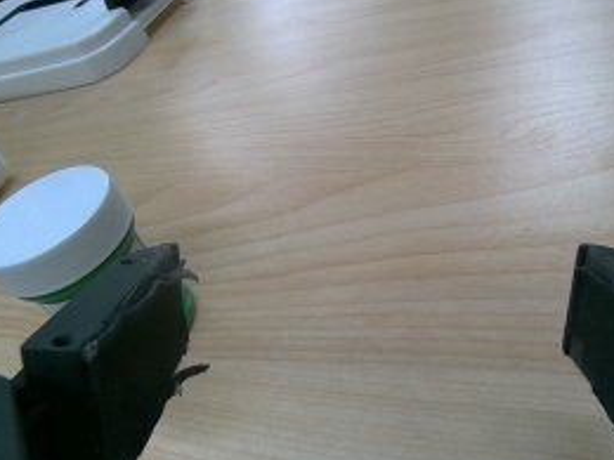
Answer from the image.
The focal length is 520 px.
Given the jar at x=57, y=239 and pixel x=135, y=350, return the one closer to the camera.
pixel x=135, y=350
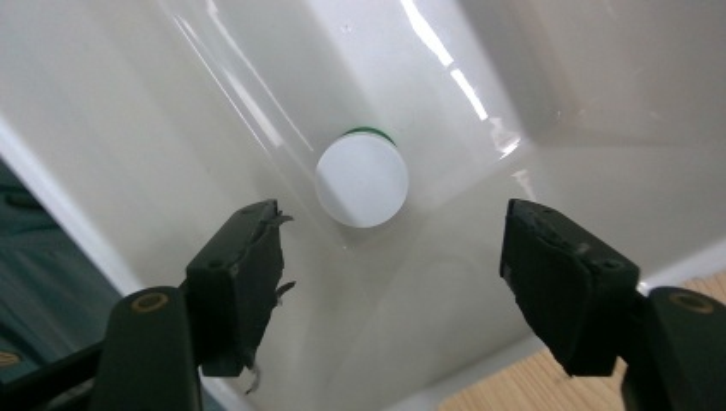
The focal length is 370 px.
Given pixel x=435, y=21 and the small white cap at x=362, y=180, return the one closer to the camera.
the small white cap at x=362, y=180
